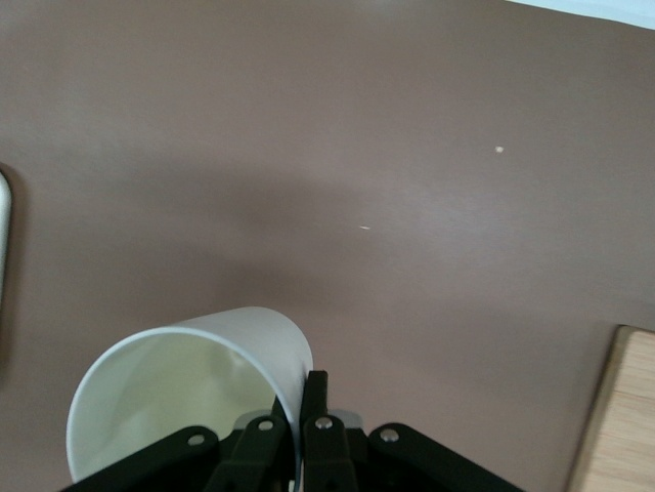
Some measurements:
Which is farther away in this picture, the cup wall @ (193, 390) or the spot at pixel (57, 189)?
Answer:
the spot at pixel (57, 189)
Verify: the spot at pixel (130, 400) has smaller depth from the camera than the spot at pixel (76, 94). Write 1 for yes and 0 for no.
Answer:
1
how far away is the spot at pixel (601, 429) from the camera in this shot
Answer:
about 33.0 centimeters
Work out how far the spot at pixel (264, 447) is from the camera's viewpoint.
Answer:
about 10.6 centimeters
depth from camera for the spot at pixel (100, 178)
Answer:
about 34.1 centimeters
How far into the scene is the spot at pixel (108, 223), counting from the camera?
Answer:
about 34.5 centimeters
